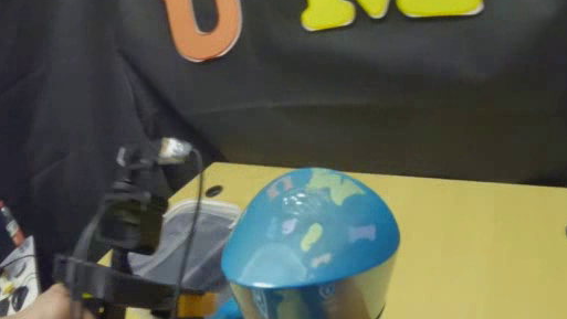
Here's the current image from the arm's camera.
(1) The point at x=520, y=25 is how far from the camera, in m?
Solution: 0.53 metres.
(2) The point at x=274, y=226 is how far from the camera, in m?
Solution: 0.08 metres.
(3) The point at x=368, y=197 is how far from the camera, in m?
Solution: 0.08 metres.
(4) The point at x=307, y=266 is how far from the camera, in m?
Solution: 0.07 metres.
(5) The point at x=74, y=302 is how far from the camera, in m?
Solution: 0.26 metres.
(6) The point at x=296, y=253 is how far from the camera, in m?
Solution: 0.07 metres.
